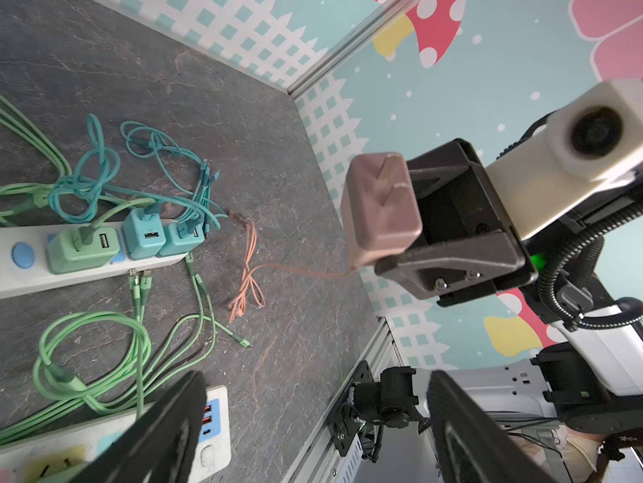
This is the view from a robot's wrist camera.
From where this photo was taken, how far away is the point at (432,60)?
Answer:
26.8 inches.
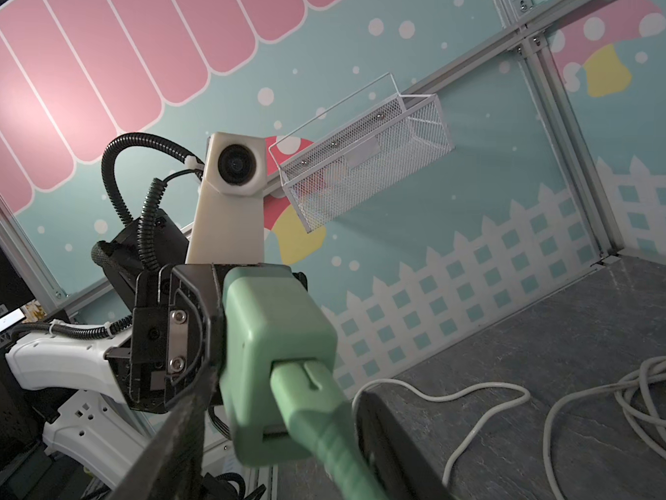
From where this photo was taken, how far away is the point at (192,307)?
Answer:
5.6 inches.
